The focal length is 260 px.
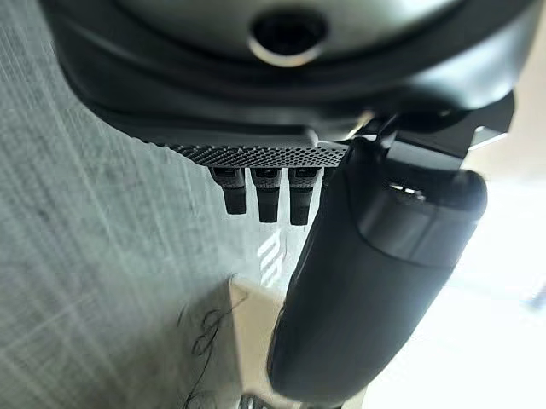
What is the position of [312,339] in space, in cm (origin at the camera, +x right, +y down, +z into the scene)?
(0.8, 3.4, 7.2)

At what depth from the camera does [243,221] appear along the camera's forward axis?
1343mm

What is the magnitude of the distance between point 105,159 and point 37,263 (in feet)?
0.943

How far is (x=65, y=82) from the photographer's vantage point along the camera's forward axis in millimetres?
550

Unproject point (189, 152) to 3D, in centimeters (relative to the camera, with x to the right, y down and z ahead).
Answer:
(-3.5, -2.3, 9.5)

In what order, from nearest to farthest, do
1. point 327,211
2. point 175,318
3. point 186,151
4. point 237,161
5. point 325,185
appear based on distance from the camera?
point 327,211
point 186,151
point 237,161
point 325,185
point 175,318

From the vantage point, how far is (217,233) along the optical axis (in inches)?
45.89

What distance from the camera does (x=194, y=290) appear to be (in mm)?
1125

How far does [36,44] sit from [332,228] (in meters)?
0.744

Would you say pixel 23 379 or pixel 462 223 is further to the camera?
pixel 23 379

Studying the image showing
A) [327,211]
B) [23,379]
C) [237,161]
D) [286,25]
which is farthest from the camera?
[23,379]

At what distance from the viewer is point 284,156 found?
11.1cm

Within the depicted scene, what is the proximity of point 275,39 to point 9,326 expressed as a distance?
858 mm

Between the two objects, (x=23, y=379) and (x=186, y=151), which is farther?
(x=23, y=379)

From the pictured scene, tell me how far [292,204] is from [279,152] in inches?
3.15

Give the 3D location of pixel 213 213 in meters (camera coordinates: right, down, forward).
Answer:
(-0.311, -0.011, 1.111)

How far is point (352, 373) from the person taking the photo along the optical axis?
0.076m

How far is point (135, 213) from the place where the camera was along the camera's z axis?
30.59 inches

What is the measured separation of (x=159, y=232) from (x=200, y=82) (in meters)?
0.925

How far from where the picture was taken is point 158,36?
0.146ft

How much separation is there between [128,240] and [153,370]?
0.588 m

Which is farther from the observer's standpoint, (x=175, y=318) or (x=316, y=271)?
(x=175, y=318)

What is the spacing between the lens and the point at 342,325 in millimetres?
67
